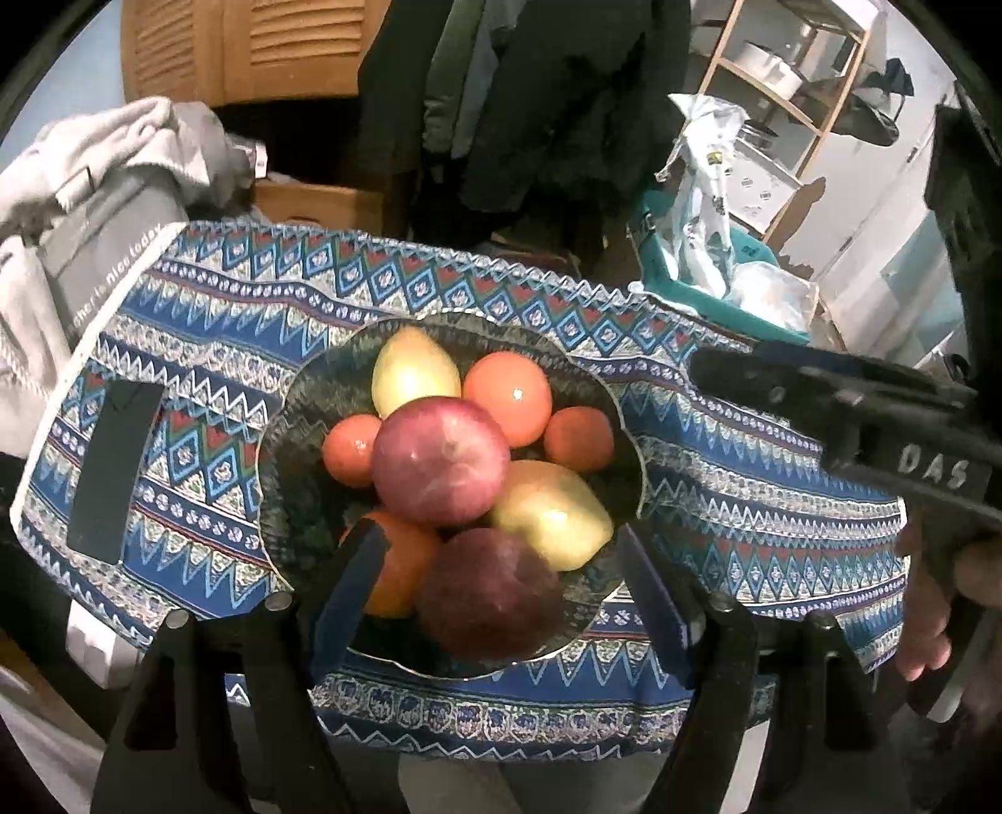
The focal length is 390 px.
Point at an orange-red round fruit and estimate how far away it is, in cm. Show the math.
Pixel: (506, 382)
Opposite edges: (480, 359), (545, 427)
Size in the image = √((545 − 480)² + (427 − 359)²) = 94 px
Real size ≈ 6.1 cm
Distance = focal length × real size / size in the image = 390 × 6.1 / 94 = 25.3 cm
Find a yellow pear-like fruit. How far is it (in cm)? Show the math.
Pixel: (412, 363)
Opposite edges: (372, 379), (449, 356)
Size in the image = √((449 − 372)² + (379 − 356)²) = 80 px
Real size ≈ 5.2 cm
Distance = focal length × real size / size in the image = 390 × 5.2 / 80 = 25.4 cm
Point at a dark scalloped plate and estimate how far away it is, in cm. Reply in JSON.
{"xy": [307, 510], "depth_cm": 23.6}
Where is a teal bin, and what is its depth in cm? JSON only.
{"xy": [655, 205], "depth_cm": 54.0}
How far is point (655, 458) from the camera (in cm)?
27.7
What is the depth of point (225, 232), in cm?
30.2
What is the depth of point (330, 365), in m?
0.25
